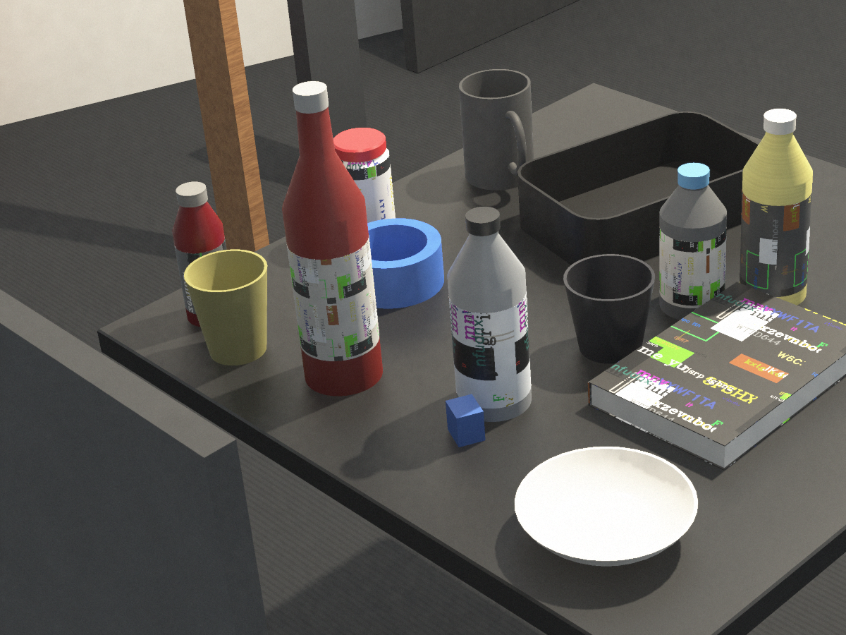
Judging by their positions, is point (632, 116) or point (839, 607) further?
point (839, 607)

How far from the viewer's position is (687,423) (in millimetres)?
1469

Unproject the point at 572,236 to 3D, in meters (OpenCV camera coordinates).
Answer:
(0.155, -0.084, 1.744)

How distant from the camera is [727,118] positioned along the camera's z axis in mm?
3614

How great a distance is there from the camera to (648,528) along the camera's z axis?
1387 mm

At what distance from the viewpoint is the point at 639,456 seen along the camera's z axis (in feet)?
4.688

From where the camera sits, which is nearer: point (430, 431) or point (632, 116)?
point (430, 431)

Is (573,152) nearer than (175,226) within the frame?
No

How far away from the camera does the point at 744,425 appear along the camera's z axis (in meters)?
1.461

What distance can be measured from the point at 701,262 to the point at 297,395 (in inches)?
16.16

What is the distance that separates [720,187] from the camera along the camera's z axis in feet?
5.816

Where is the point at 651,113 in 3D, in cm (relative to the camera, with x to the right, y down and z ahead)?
(28.0, -25.1, 206.2)

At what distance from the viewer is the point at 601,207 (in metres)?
1.862

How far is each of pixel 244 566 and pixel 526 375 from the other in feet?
2.270

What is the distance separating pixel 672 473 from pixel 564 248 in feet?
1.367

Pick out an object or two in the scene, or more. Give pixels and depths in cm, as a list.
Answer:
- bin (627, 185): 190.1 cm
- block (465, 420): 149.7 cm

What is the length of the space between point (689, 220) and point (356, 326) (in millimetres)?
336

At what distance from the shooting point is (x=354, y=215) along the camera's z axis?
4.935 feet
